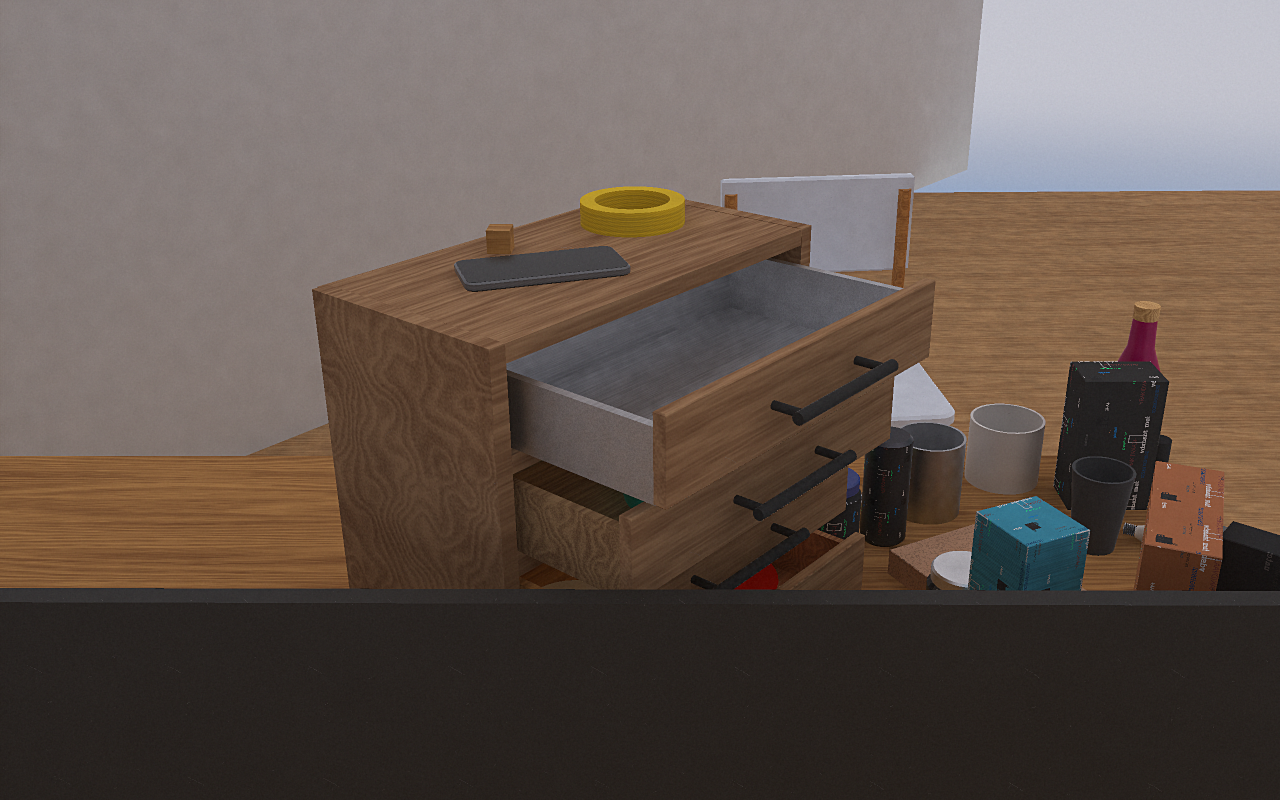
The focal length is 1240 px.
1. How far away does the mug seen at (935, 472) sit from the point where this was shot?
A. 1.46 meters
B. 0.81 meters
A
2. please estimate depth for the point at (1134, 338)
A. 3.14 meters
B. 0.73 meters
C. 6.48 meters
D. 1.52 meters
D
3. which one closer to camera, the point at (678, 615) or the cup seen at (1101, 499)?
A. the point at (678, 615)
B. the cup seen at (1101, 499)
A
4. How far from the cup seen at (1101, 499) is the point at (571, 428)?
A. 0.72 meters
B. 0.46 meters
A
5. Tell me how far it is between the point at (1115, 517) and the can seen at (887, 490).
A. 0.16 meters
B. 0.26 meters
B
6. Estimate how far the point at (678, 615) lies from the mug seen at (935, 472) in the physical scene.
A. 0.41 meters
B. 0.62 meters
B
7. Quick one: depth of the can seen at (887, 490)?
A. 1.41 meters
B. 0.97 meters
A
